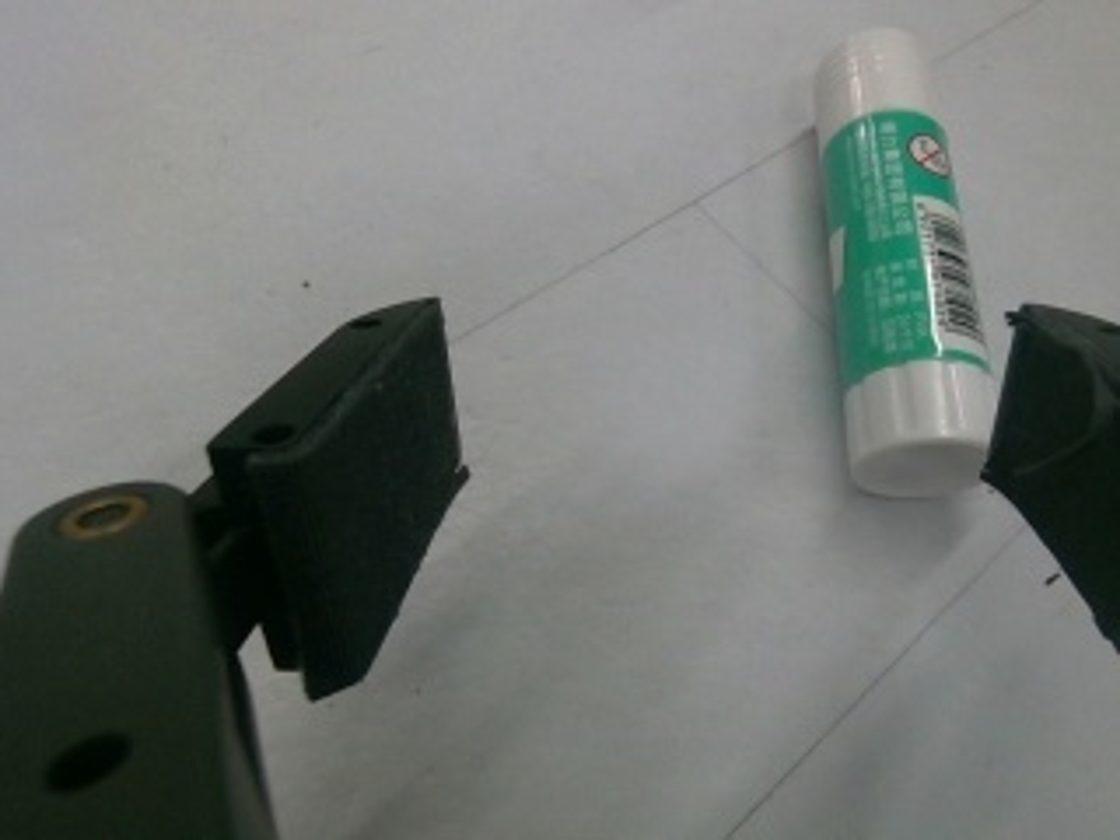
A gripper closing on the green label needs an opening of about 2.2 centimetres.
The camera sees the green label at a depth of 12.8 centimetres.
